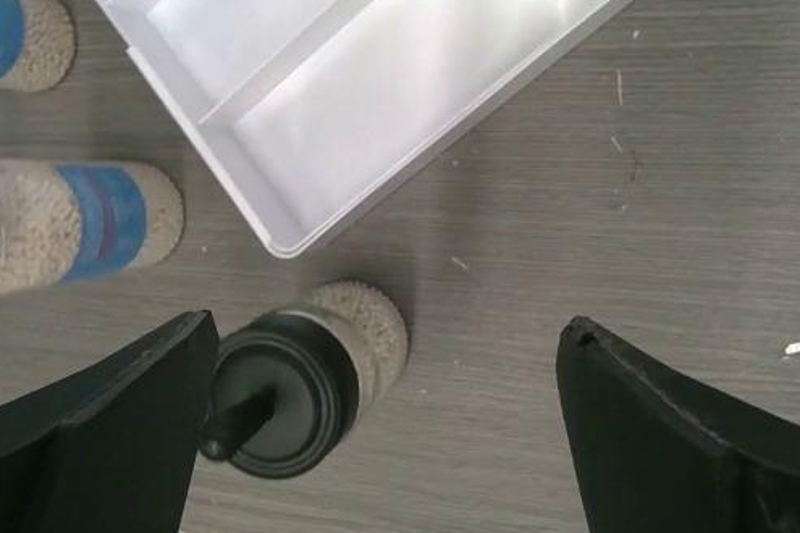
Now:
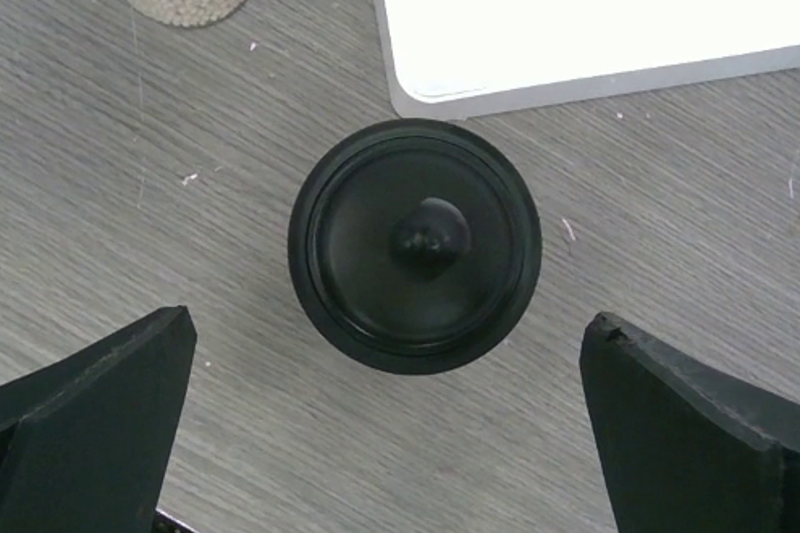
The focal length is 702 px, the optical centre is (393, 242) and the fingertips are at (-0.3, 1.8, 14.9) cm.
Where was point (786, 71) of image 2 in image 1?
[567, 55]
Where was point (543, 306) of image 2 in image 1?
[468, 325]
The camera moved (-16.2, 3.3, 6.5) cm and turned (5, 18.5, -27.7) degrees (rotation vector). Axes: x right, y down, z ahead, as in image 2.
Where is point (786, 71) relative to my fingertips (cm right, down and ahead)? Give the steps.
Same point in image 1: (567, 55)
Lens distortion: small
With the camera's turn undone = (567, 55) rotated by (-5, -18.5, 27.7) degrees = (393, 168)
Shift in x = 393 − 786 = -393 px
Pixels from centre = 393 − 393 = 0 px
Depth = (focal length × move right − pixels from centre × move ahead) ÷ shift = (702 × (-16.2) − 0 × 6.5) ÷ (-393) = (-11372.4 − 0) ÷ (-393) = -11372.4 ÷ (-393) = 28.9 cm
Right of the camera ≈ 16.3 cm
Down from the camera ≈ -7.2 cm
Offset = (right, down, depth) − fingertips = (16.3, -7.2, 28.9) − (-0.3, 1.8, 14.9) = (16.6, -9.0, 14.0) cm
Is that point where the fingertips would close? no
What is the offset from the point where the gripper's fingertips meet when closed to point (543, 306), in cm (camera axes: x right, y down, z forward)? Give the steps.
Same point in image 1: (468, 325)
Lens distortion: small
With the camera's turn undone = (468, 325) rotated by (-5, -18.5, 27.7) degrees = (182, 360)
Shift in x = 182 − 543 = -361 px
Pixels from centre = 182 − 393 = -211 px
Depth = (focal length × move right − pixels from centre × move ahead) ÷ shift = (702 × (-16.2) − (-211) × 6.5) ÷ (-361) = (-11372.4 − (-1371.5)) ÷ (-361) = -10000.9 ÷ (-361) = 27.7 cm
Right of the camera = (x − centre x) × depth ÷ focal length = (543 − 393) × 27.7 ÷ 702 = 5.9 cm
Down from the camera = (y − centre y) × depth ÷ focal length = (306 − 242) × 27.7 ÷ 702 = 2.5 cm
Offset = (right, down, depth) − fingertips = (5.9, 2.5, 27.7) − (-0.3, 1.8, 14.9) = (6.2, 0.7, 12.8) cm
Is that point where the fingertips would close? no
